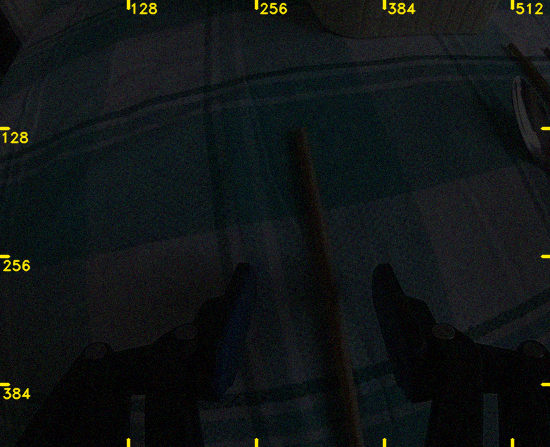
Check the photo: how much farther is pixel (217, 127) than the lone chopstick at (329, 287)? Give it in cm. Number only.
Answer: 3.5
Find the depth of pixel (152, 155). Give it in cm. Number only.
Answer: 16.7
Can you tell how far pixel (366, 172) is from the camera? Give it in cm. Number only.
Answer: 15.4
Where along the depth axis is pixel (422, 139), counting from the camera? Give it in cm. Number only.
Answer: 15.9
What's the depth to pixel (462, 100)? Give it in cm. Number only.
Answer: 16.6
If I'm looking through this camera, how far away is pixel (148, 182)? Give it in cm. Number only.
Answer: 16.3
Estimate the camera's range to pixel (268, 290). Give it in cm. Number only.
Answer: 13.8
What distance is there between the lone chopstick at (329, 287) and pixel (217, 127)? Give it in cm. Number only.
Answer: 10.6
